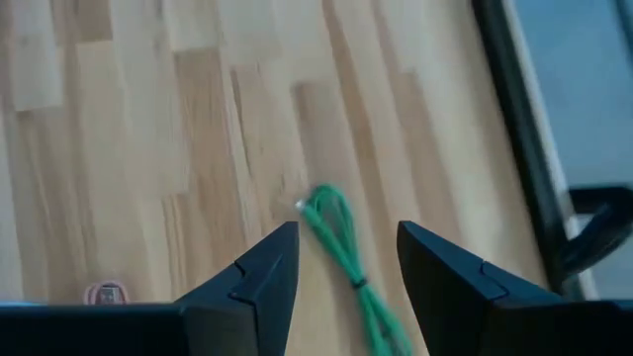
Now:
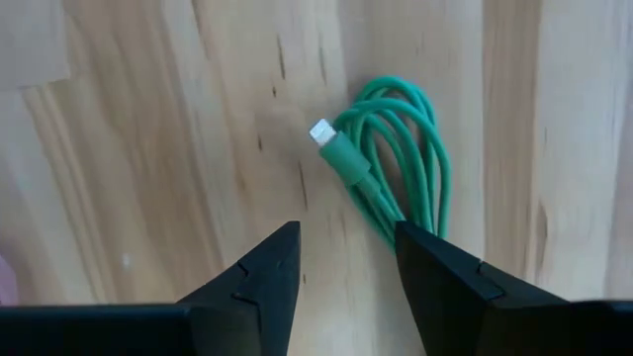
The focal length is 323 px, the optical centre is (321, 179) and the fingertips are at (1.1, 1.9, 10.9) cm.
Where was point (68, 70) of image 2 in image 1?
[187, 188]
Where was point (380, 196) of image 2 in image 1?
[328, 234]
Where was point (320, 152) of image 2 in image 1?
[302, 214]
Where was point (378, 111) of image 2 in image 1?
[323, 195]
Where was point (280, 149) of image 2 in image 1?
[282, 217]
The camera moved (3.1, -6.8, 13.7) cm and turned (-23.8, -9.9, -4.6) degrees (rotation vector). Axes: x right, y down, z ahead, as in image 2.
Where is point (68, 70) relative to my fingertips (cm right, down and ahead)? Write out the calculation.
Same point in image 1: (187, 188)
Lens distortion: small
Corrected for the turn = (187, 188) rotated by (23.8, 9.9, 4.6) degrees = (246, 41)
Shift in x = 246 − 68 = 178 px
Pixels from centre = 246 − 321 = -75 px
Depth = (focal length × move right − pixels from centre × move ahead) ÷ shift = (323 × 3.1 − (-75) × 13.7) ÷ 178 = (1001.3 − (-1027.5)) ÷ 178 = 2028.8 ÷ 178 = 11.4 cm
Right of the camera ≈ -9.1 cm
Down from the camera ≈ -3.9 cm
Offset = (right, down, depth) − fingertips = (-9.1, -3.9, 11.4) − (1.1, 1.9, 10.9) = (-10.2, -5.8, 0.5) cm
Would closing now pinch that exact spot? no
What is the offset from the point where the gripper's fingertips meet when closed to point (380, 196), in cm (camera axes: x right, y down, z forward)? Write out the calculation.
Same point in image 1: (328, 234)
Lens distortion: small
Corrected for the turn = (328, 234) rotated by (23.8, 9.9, 4.6) degrees = (387, 100)
Shift in y = 100 − 196 = -96 px
Pixels from centre = 100 − 179 = -79 px
Depth = (focal length × move down − pixels from centre × move ahead) ÷ shift = (323 × (-6.8) − (-79) × 13.7) ÷ (-96) = (-2196.4 − (-1082.3)) ÷ (-96) = -1114.1 ÷ (-96) = 11.6 cm
Right of the camera = (x − centre x) × depth ÷ focal length = (380 − 321) × 11.6 ÷ 323 = 2.1 cm
Down from the camera = (y − centre y) × depth ÷ focal length = (196 − 179) × 11.6 ÷ 323 = 0.6 cm
Offset = (right, down, depth) − fingertips = (2.1, 0.6, 11.6) − (1.1, 1.9, 10.9) = (1.0, -1.3, 0.7) cm
Would closing now pinch that exact spot? maybe
